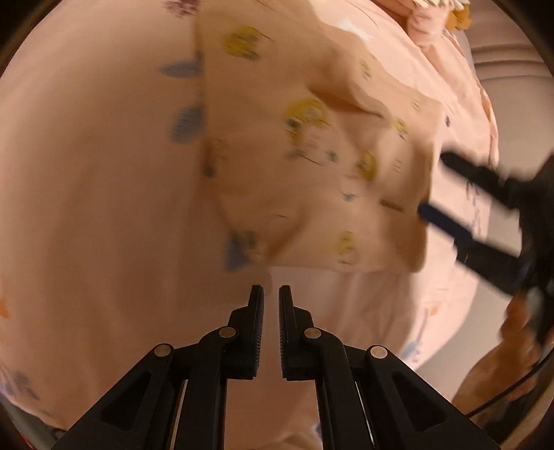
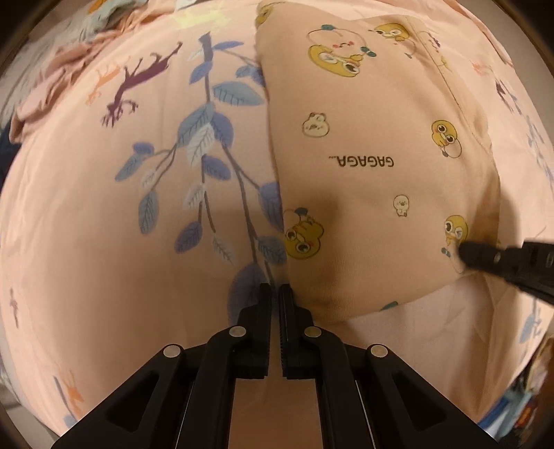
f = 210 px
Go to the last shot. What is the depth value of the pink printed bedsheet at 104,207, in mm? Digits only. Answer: 102
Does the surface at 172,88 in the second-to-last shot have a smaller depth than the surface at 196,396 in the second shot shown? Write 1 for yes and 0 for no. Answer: 0
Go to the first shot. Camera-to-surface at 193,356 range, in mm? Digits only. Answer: 64
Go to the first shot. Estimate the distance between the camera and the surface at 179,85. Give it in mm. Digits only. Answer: 88
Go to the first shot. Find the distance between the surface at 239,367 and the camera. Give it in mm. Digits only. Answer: 63
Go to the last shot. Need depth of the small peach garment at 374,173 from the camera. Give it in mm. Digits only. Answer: 94
